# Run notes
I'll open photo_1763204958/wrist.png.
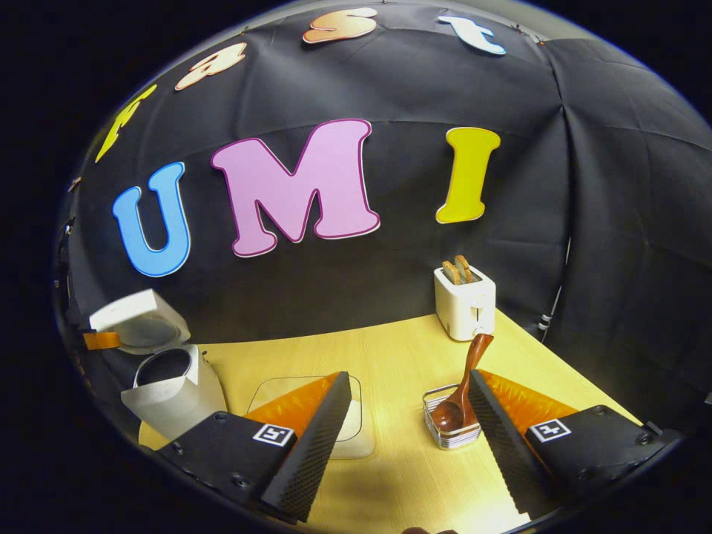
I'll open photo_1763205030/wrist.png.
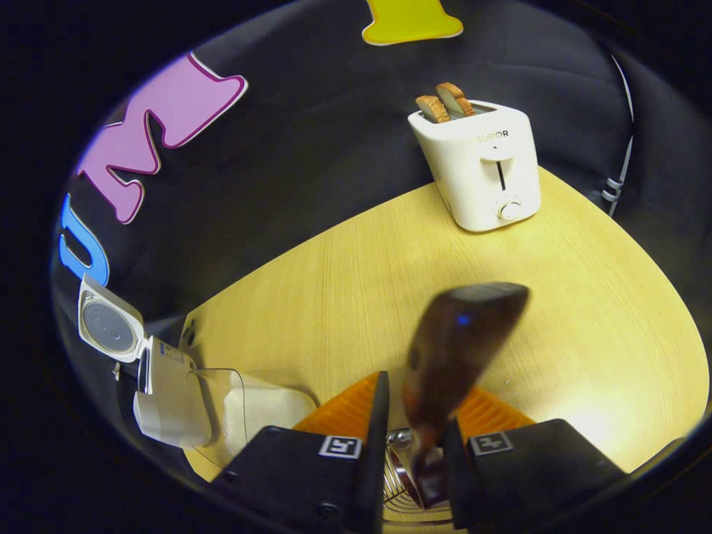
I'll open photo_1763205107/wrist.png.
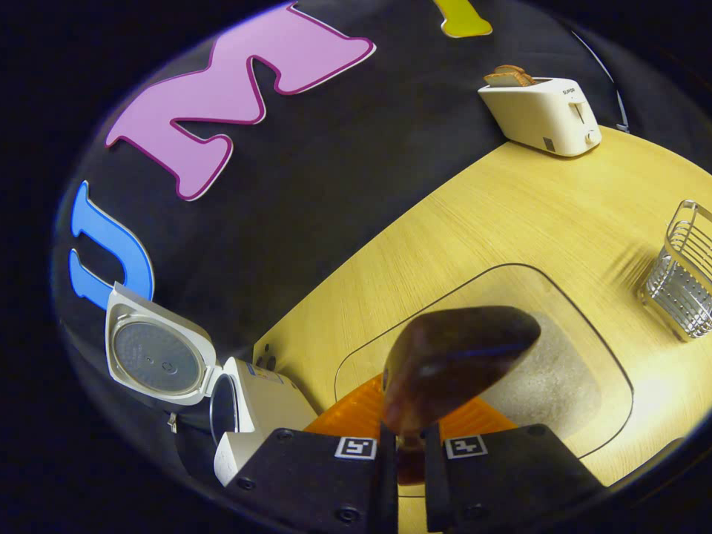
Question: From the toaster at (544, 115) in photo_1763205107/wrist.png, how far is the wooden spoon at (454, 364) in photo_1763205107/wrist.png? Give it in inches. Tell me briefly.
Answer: Straight line: 16.6 inches.

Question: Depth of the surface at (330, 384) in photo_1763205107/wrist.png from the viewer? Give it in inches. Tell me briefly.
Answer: Somewhere near 14.7 inches.

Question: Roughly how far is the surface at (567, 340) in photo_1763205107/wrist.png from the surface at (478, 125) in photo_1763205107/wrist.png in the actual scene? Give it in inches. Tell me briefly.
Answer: Around 18.0 inches.

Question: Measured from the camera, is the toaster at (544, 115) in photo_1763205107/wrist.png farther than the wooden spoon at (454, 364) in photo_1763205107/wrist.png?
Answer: yep

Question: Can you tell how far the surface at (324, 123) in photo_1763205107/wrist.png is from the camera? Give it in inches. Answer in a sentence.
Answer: I'd estimate 11.5 inches.

